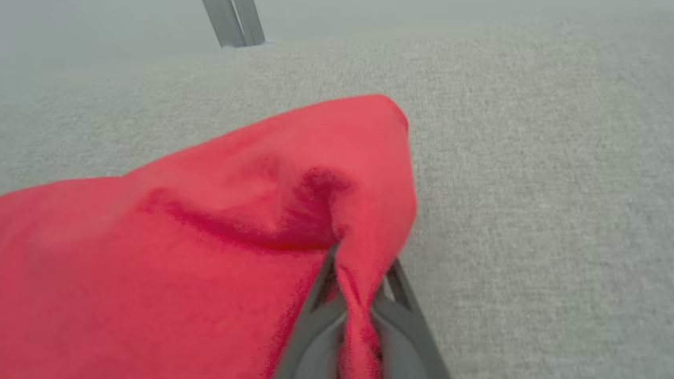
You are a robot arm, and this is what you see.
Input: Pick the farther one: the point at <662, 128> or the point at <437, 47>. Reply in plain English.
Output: Between the point at <662, 128> and the point at <437, 47>, the more distant from the lens is the point at <437, 47>.
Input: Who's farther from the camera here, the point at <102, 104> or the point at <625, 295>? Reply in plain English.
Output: Out of the point at <102, 104> and the point at <625, 295>, the one further from the camera is the point at <102, 104>.
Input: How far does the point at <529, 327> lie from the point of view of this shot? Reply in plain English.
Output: In camera coordinates, the point at <529, 327> has a depth of 5.1 inches.
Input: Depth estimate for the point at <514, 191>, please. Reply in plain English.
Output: In this image, the depth of the point at <514, 191> is roughly 6.8 inches.
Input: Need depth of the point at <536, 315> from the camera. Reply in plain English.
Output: The depth of the point at <536, 315> is 5.2 inches.
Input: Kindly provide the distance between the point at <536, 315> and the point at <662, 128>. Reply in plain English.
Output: A string stretched from the point at <536, 315> to the point at <662, 128> would measure 5.4 inches.
